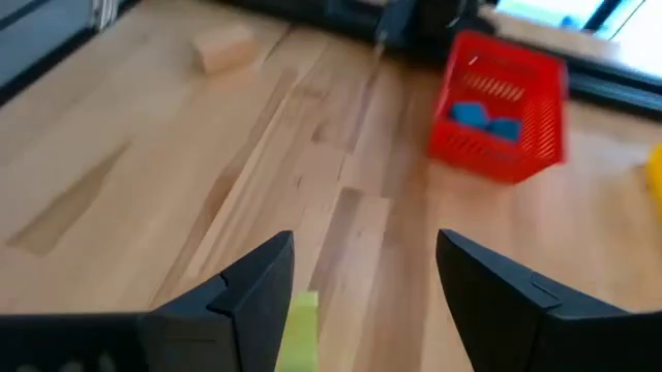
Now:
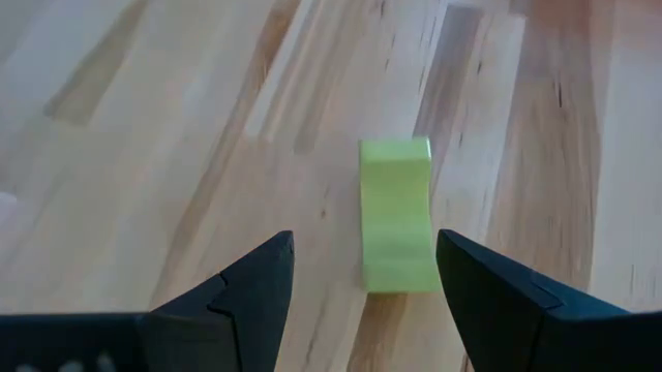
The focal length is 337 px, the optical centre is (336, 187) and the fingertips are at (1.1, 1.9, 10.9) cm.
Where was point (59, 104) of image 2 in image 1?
[23, 237]
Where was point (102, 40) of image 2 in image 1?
[74, 185]
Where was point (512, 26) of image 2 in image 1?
[381, 205]
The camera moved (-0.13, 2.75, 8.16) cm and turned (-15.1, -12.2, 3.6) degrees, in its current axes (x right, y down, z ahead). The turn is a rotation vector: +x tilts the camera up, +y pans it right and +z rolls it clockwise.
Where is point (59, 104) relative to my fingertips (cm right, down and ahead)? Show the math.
Match in image 1: (23, 237)
Lens distortion: small
With the camera's turn undone = (23, 237) rotated by (15.1, 12.2, -3.6) degrees = (139, 161)
Parallax in x = 139 - 59 = 80 px
Pixels from centre = 139 - 336 = -197 px
Depth = (focal length * move right - pixels from centre * move ahead) / parallax = (337 * (-0.13) - (-197) * 8.16) / 80 = (-43.81 - (-1607.52)) / 80 = 1563.71 / 80 = 19.5 cm
Right of the camera ≈ -16.3 cm
Down from the camera ≈ -4.9 cm
From the fingertips = (right, down, depth) - fingertips = (-16.3, -4.9, 19.5) - (1.1, 1.9, 10.9) = (-17.4, -6.8, 8.6) cm
Between the fingers? no
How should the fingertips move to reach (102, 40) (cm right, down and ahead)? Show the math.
Match in image 1: (74, 185)
Lens distortion: small
With the camera's turn undone = (74, 185) rotated by (15.1, 12.2, -3.6) degrees = (166, 113)
Parallax in y = 113 - 40 = 73 px
Pixels from centre = 113 - 187 = -74 px
Depth = (focal length * move down - pixels from centre * move ahead) / parallax = (337 * 2.75 - (-74) * 8.16) / 73 = (926.75 - (-603.84)) / 73 = 1530.59 / 73 = 21.0 cm
Right of the camera ≈ -14.8 cm
Down from the camera ≈ -9.3 cm
From the fingertips = (right, down, depth) - fingertips = (-14.8, -9.3, 21.0) - (1.1, 1.9, 10.9) = (-15.9, -11.2, 10.1) cm
Between the fingers? no
